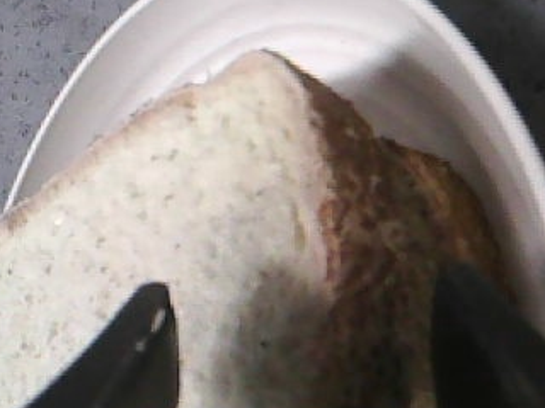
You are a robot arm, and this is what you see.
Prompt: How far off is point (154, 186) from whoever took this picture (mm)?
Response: 163 millimeters.

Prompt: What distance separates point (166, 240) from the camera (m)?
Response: 0.155 meters.

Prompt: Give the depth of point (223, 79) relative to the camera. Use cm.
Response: 15.5 centimeters.

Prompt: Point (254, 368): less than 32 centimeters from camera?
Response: Yes.

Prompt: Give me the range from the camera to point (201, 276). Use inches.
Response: 5.7 inches.

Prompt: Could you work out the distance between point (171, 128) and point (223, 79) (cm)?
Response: 1.6 centimeters.

